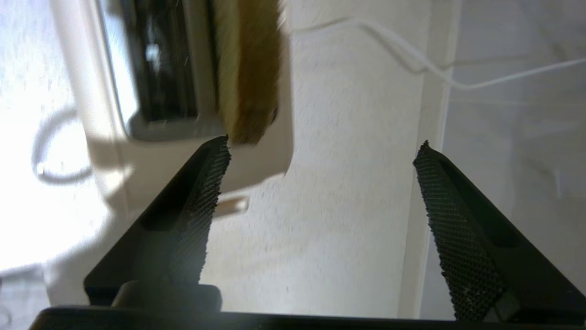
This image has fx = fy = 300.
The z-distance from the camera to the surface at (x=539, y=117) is 43.6 cm.
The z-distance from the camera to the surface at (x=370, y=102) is 49.6 cm.
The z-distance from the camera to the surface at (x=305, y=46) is 40.6 cm.
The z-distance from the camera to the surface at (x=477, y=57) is 49.2 cm.
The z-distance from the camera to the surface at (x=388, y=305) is 67.2 cm.
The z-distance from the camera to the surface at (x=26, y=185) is 26.5 cm.
